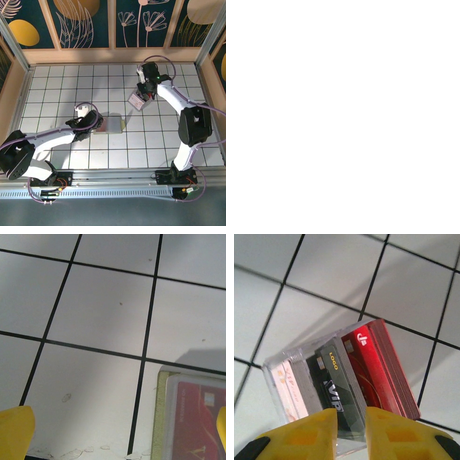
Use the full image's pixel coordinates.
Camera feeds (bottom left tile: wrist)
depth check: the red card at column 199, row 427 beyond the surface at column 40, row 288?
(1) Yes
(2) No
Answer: (2)
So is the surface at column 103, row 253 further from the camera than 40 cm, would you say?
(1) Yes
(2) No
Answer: (2)
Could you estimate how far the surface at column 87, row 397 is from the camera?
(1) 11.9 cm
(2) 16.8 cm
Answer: (2)
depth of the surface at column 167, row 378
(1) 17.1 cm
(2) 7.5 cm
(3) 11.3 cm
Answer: (1)
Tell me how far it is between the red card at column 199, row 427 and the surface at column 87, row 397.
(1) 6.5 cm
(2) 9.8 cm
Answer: (2)
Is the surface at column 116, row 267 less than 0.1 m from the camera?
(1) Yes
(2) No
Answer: (2)
